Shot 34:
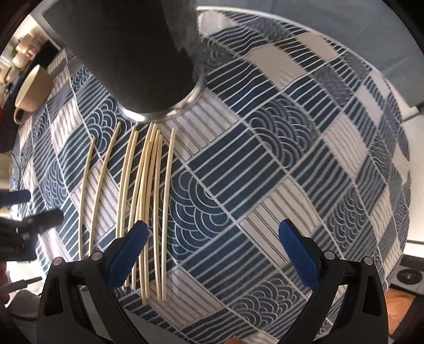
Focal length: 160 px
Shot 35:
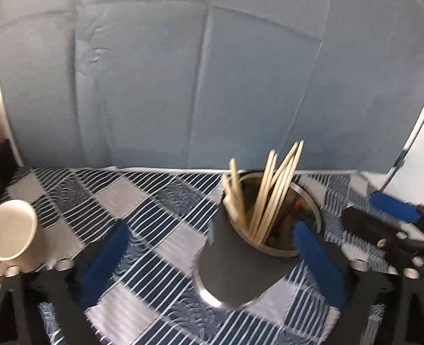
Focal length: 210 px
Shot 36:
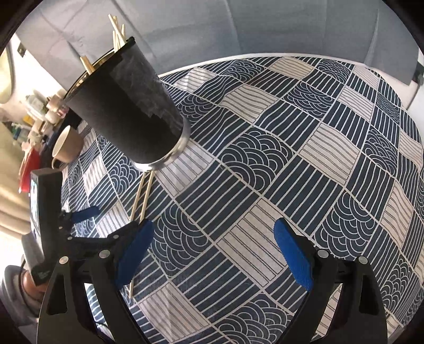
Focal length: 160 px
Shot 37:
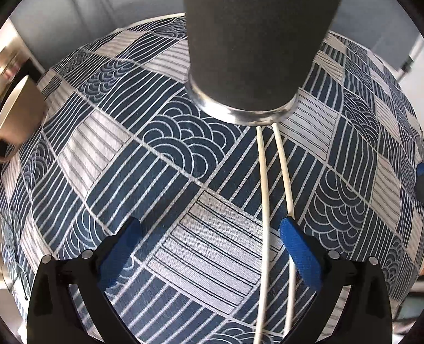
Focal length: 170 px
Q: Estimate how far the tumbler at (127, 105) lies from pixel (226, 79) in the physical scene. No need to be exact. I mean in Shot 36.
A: About 22cm apart.
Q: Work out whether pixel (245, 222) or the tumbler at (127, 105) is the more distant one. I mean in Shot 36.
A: The more distant is pixel (245, 222).
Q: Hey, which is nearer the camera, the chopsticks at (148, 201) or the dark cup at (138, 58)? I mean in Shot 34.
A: The dark cup is closest.
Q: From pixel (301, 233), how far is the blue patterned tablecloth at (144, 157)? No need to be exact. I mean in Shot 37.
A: Just about 13cm.
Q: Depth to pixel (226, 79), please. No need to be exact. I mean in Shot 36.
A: It's about 29cm away.
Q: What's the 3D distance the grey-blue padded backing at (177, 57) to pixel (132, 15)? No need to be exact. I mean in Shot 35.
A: My estimate is 9cm.
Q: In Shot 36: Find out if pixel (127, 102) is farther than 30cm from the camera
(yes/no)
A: no
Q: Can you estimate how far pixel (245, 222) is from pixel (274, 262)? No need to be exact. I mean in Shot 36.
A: Close to 6cm.
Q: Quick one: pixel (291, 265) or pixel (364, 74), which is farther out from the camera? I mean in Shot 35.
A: The more distant is pixel (364, 74).
